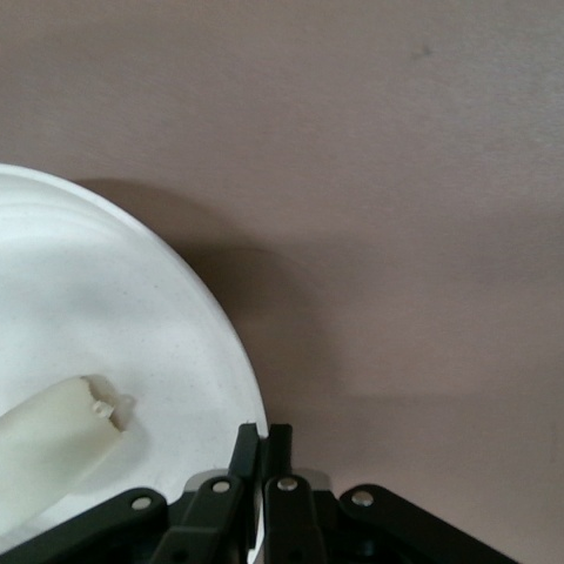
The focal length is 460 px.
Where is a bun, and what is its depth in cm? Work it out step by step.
Position in the image: (34, 452)
Edge pixels: (6, 412), (65, 495)
Span in pixels = sqrt((65 - 6)^2 + (495 - 412)^2) = 102 px
Actual span ≈ 3.8 cm
Depth = focal length * actual span / span in pixels = 460 * 3.8 / 102 = 17.1 cm
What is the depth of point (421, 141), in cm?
16.5
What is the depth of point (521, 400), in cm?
18.1
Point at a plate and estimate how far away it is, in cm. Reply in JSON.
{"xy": [58, 282], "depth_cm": 16.9}
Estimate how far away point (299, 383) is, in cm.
18.8
